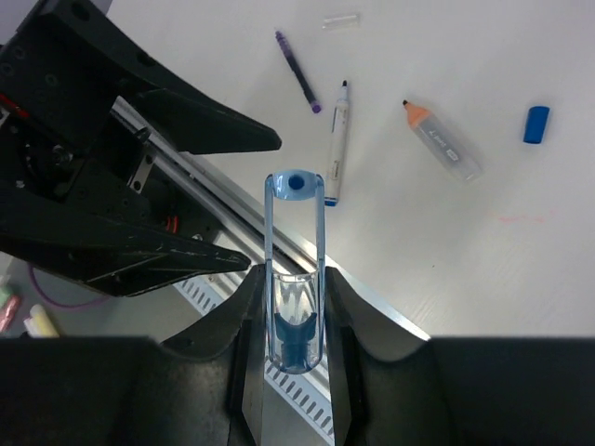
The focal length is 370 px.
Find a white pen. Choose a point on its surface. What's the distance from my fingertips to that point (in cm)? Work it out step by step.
Where the fingertips would meet: pixel (296, 274), depth ~ 14.9 cm
White pen: pixel (341, 109), depth ~ 39.3 cm
Forward = object depth - fingertip depth = 39.3 - 14.9 = 24.4 cm
Right of the fingertips ~ 4.5 cm
Down from the fingertips ~ -14.7 cm
Distance = sqrt(forward**2 + right**2 + down**2) = sqrt(24.4**2 + 4.5**2 + (-14.7)**2) = 28.8 cm
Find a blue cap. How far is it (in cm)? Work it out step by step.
Position in the image: (537, 113)
Opposite edges: (531, 143), (540, 106)
Size in the image = sqrt((540 - 531)**2 + (143 - 106)**2) = 38 px
Actual size ~ 3.3 cm
Depth = focal length * actual size / size in the image = 370 * 3.3 / 38 = 32.1 cm
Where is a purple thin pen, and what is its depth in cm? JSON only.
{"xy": [282, 41], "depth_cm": 42.9}
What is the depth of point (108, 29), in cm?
17.4
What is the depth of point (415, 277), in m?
0.374
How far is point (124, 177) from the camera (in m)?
0.222
